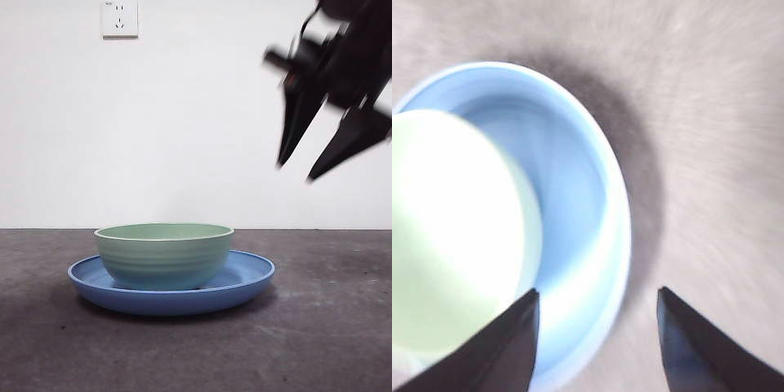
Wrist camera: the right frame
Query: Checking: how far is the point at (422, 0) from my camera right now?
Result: 30 centimetres.
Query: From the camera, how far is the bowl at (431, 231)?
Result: 27 centimetres.
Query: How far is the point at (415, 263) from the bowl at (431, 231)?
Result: 2 centimetres.
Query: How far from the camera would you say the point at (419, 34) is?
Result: 30 centimetres.
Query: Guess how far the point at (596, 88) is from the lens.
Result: 24 centimetres.
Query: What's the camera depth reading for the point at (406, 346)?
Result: 23 centimetres.
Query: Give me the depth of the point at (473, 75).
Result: 26 centimetres.
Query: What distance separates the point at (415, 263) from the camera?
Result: 27 centimetres.
